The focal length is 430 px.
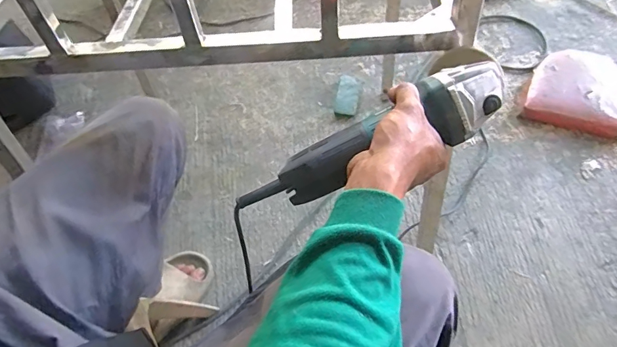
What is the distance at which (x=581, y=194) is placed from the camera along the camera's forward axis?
3.272 ft

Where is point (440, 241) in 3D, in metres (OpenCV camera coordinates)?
(0.303, 0.155, 0.966)

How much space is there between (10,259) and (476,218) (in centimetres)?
88.1

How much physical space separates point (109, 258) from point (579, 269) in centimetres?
93.7

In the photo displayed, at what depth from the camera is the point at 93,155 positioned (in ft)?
1.739

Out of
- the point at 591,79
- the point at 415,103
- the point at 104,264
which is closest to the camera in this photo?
the point at 415,103

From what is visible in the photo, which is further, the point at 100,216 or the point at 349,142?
the point at 100,216

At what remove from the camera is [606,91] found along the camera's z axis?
1.096 m

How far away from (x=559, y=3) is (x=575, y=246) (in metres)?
0.771

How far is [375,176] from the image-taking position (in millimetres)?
370

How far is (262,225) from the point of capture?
1002mm

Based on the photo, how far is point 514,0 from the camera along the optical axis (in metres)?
1.291

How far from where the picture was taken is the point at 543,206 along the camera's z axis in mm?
989

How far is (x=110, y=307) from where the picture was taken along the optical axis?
47.5 centimetres

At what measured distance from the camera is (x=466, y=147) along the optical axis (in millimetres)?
1066

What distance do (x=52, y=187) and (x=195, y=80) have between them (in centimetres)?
78.6

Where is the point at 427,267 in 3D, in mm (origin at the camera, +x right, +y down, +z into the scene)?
(109, 85, 384)

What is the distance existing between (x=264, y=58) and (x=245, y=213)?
1.898 ft

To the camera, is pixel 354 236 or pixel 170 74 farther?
pixel 170 74

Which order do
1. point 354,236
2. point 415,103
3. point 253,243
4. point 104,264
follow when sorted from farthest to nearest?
point 253,243 → point 104,264 → point 415,103 → point 354,236

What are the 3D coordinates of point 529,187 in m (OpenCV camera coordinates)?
(0.530, 0.033, 1.013)

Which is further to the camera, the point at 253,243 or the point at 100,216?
the point at 253,243

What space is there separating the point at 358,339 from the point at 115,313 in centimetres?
31.5
